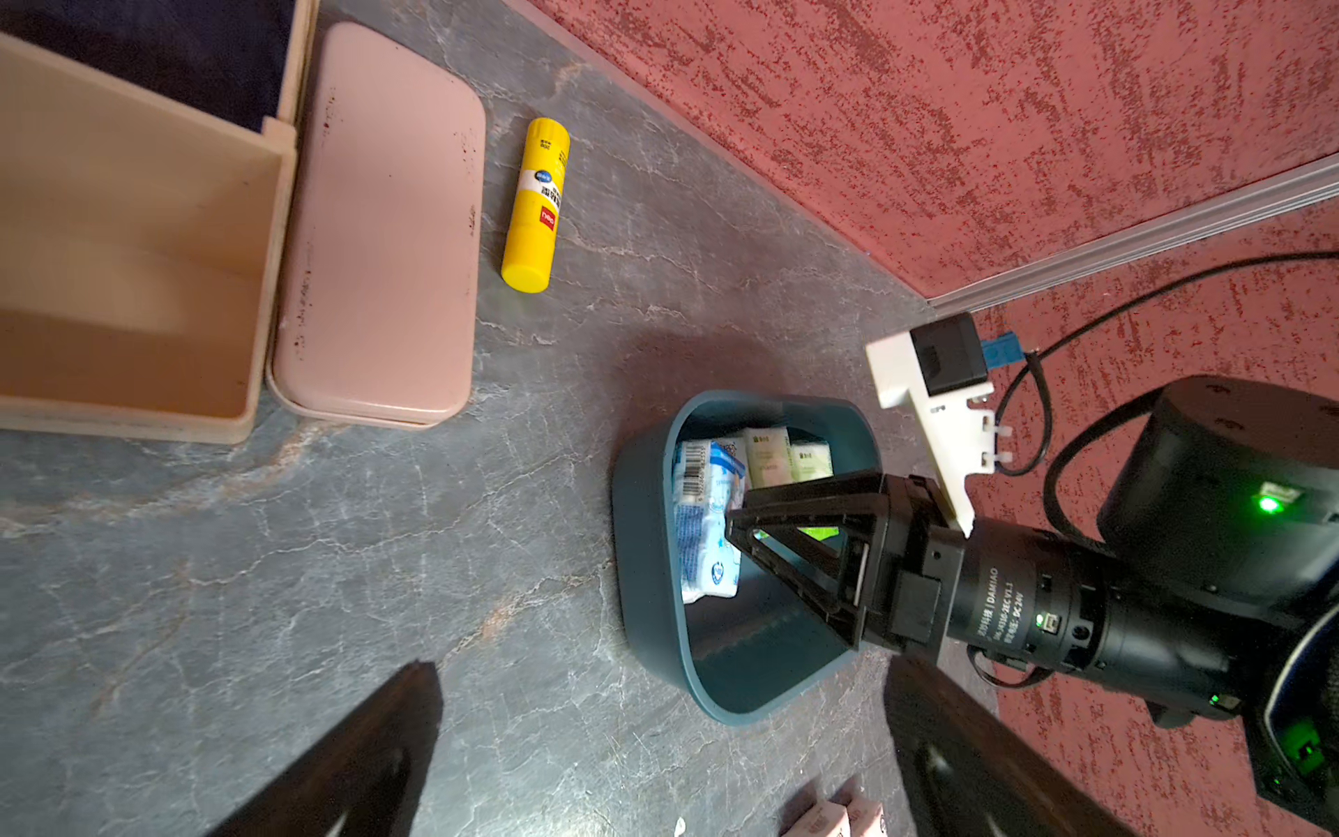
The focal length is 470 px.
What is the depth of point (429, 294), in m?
0.206
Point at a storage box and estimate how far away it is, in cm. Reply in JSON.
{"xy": [146, 193], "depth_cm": 13.2}
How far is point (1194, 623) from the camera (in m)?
0.182
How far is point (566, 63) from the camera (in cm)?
32.4
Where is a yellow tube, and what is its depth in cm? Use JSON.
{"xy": [532, 236], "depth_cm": 25.4}
